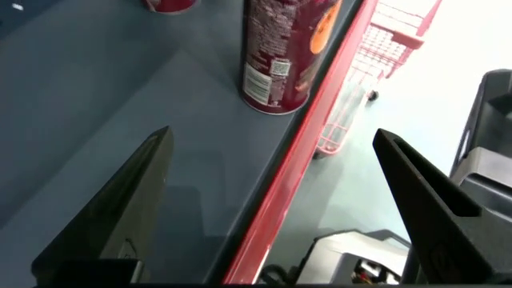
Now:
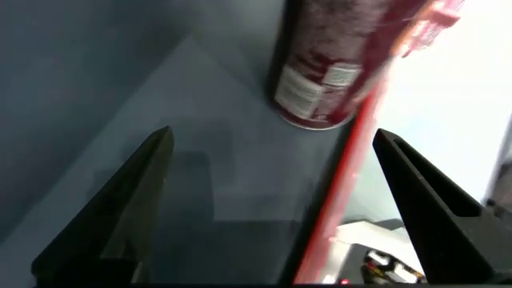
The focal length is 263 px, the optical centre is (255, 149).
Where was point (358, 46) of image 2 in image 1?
[286, 45]
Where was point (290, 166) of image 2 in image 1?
[253, 139]
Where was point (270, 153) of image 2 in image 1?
[239, 130]
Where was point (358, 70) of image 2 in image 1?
[291, 63]
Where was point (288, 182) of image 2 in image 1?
[252, 150]
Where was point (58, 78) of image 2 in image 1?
[81, 79]
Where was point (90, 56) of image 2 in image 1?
[105, 63]
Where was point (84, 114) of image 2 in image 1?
[100, 104]
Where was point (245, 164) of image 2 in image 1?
[219, 137]
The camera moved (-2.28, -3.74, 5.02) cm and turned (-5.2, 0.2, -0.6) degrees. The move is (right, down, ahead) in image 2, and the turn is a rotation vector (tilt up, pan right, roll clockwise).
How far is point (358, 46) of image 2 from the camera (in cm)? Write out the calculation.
Match in image 1: (286, 45)
Lens distortion: small
Without the rotation = (286, 45) rotated by (5.2, -0.2, 0.6) degrees = (288, 17)
Disparity in x = 288 - 358 = -70 px
Pixels from centre = 288 - 255 = 33 px
Depth = (focal length × move right - pixels from centre × move ahead) / disparity = (263 × (-2.28) - 33 × 5.02) / (-70) = (-599.64 - 165.66) / (-70) = -765.3 / (-70) = 10.9 cm
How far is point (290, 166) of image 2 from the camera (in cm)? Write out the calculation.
Match in image 1: (253, 139)
Lens distortion: small
Without the rotation = (253, 139) rotated by (5.2, -0.2, 0.6) degrees = (252, 115)
Disparity in y = 115 - 166 = -51 px
Pixels from centre = 115 - 149 = -34 px
Depth = (focal length × move down - pixels from centre × move ahead) / disparity = (263 × (-3.74) - (-34) × 5.02) / (-51) = (-983.62 - (-170.68)) / (-51) = -812.94 / (-51) = 15.9 cm
